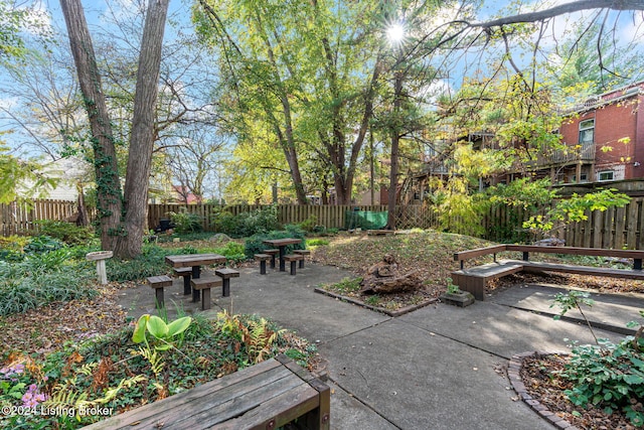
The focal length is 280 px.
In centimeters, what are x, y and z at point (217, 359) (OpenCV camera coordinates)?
(-76, 105, 207)

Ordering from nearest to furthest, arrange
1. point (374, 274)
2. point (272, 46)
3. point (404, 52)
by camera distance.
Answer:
point (374, 274) → point (404, 52) → point (272, 46)

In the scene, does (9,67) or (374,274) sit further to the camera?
(9,67)

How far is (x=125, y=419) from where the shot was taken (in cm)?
126

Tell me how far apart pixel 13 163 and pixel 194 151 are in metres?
6.59

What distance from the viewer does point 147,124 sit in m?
6.03

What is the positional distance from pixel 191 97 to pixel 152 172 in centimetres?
573

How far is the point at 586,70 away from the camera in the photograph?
490 inches

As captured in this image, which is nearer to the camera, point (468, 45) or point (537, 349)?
point (537, 349)

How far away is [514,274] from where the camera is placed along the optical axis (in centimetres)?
560

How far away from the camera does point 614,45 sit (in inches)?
151

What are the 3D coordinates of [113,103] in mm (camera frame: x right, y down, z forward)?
(-5996, -3207, 8102)

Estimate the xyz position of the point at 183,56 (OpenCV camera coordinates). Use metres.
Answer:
(-4.08, -4.66, 8.33)

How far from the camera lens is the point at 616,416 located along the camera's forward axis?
183 centimetres

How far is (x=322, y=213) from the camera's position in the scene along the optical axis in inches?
550

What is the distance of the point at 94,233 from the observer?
9.34m

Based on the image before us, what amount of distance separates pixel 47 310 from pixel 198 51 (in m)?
7.75

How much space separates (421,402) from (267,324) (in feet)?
4.90

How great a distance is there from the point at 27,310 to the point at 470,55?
781 cm

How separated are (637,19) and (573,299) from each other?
3.74 meters

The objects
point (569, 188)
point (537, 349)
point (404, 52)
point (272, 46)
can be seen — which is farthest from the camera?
point (272, 46)

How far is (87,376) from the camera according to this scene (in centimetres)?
182

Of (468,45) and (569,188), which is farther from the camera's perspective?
(569,188)
